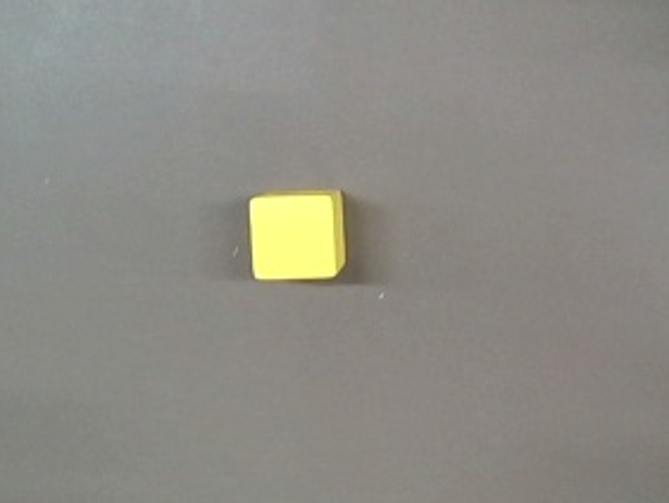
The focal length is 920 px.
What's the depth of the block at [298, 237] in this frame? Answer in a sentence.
I'd estimate 54.9 centimeters.
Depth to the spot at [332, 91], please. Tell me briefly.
58.7 centimeters from the camera.
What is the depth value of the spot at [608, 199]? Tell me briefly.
Estimated at 57.2 centimeters.
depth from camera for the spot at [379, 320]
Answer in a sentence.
It's 60.3 centimeters away.
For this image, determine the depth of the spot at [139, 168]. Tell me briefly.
About 61.0 centimeters.
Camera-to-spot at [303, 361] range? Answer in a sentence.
The spot at [303, 361] sits about 61.3 centimeters away.
